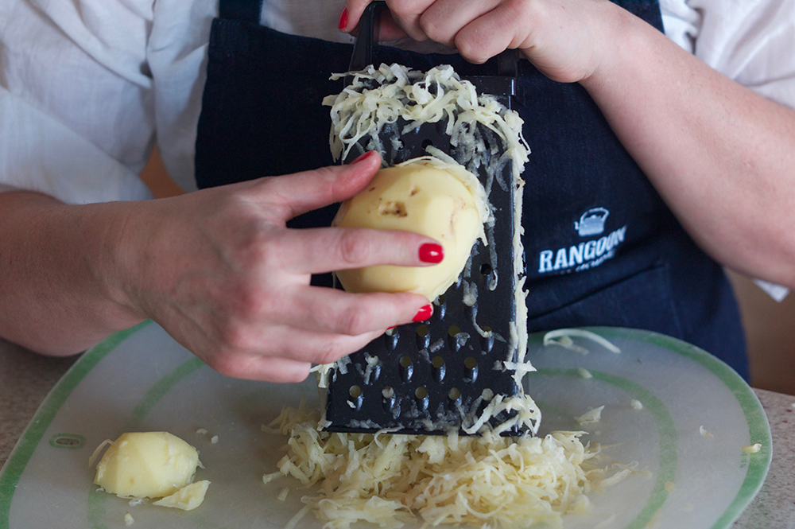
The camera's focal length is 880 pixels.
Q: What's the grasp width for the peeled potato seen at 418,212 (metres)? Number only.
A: 0.080
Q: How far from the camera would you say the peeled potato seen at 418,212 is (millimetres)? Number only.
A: 409
